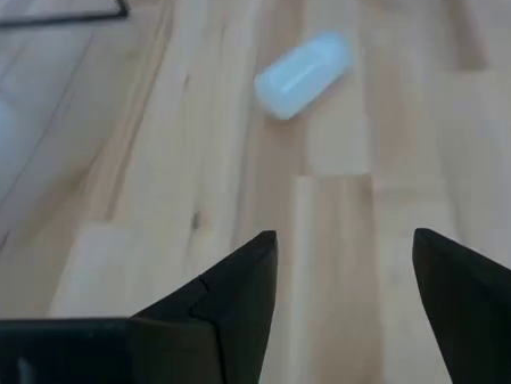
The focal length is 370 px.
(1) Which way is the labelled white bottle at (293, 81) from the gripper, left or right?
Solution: It's left for the labelled white bottle at (293, 81).
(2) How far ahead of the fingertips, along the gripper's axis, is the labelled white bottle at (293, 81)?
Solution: 139 mm from the fingertips.
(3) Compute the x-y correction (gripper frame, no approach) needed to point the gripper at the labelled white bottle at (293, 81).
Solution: It's 22 mm to the left and 36 mm up in the gripper's frame.
